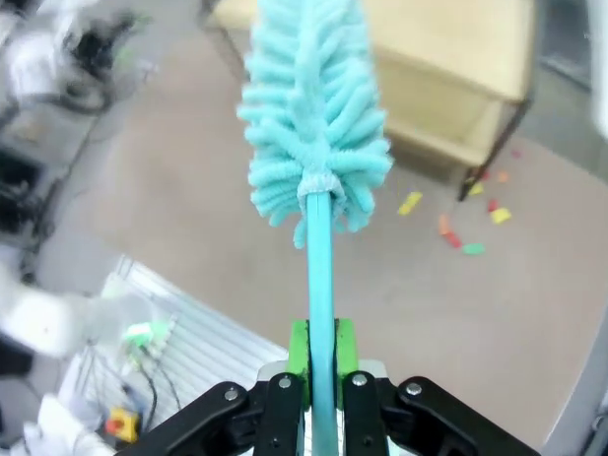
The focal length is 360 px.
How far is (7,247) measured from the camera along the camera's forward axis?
1643 mm

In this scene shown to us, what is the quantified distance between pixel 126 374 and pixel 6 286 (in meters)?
0.462

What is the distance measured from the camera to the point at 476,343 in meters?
0.568

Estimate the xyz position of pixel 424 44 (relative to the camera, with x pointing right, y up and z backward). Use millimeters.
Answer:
(130, 198, -334)

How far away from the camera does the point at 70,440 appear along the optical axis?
2.239 feet

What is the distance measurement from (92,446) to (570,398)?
1.118m

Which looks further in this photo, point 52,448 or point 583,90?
point 583,90

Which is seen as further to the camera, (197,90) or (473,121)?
(197,90)

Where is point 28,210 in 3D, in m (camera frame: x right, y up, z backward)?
(-1.643, 0.115, -1.667)

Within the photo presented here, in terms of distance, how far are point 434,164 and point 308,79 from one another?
0.580 m

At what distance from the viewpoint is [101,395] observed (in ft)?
2.675

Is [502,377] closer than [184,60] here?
Yes

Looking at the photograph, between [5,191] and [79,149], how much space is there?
566mm

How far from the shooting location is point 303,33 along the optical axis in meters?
0.138

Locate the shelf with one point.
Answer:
[451,81]

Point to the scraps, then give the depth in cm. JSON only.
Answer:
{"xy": [455, 241], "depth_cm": 61.3}

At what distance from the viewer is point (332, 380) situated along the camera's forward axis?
12.3 centimetres

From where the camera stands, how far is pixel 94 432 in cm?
70.6

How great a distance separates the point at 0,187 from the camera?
1450 millimetres
